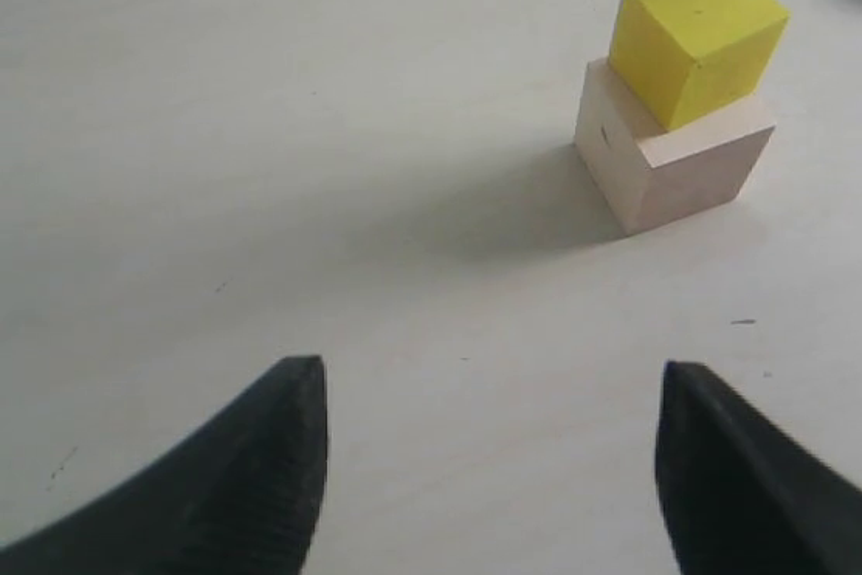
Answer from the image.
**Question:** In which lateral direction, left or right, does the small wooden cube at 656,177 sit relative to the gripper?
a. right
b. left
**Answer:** a.

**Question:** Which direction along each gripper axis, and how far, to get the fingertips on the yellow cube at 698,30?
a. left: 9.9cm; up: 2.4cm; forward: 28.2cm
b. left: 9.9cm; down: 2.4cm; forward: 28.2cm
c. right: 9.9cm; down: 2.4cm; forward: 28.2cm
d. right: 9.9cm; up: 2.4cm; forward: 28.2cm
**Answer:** d.

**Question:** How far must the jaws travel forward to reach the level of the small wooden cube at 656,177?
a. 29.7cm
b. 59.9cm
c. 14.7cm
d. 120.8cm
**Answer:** a.

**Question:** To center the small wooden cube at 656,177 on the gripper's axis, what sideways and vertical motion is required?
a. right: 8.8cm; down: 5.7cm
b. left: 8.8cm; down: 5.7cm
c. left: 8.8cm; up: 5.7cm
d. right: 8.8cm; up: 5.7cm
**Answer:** a.

